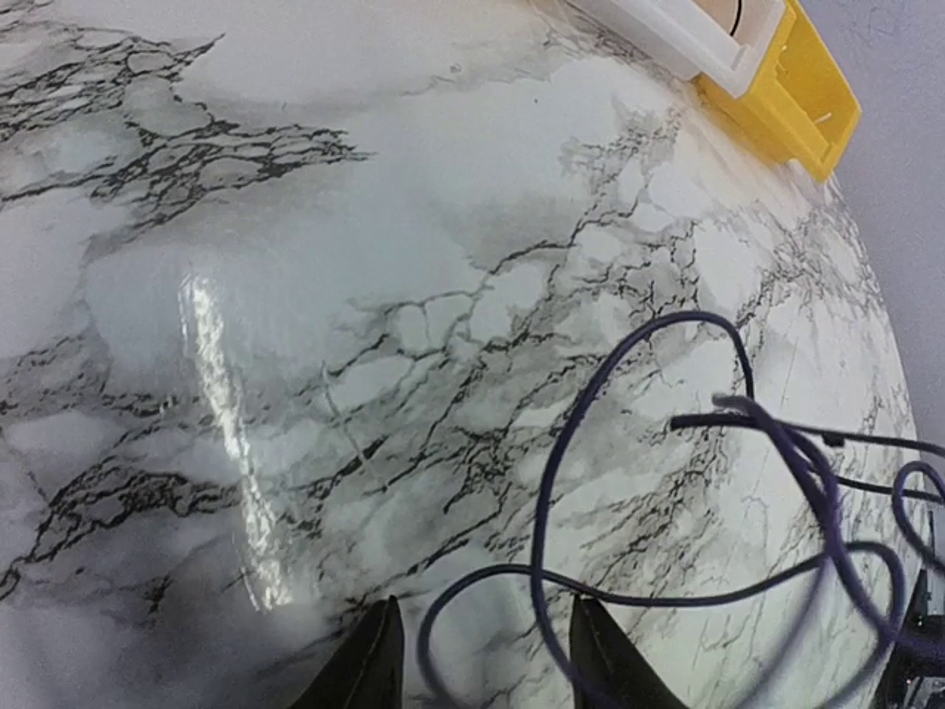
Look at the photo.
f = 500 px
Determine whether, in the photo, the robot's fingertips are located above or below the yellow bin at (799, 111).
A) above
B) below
B
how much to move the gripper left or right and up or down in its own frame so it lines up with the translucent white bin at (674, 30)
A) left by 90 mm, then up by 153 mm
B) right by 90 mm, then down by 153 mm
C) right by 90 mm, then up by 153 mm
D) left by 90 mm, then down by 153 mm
C
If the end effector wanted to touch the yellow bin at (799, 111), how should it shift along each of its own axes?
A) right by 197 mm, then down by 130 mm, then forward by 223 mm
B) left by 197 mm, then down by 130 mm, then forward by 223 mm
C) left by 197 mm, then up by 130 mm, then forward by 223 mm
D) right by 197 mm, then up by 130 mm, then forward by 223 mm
D
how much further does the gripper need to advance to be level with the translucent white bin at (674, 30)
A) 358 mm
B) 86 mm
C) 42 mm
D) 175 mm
D
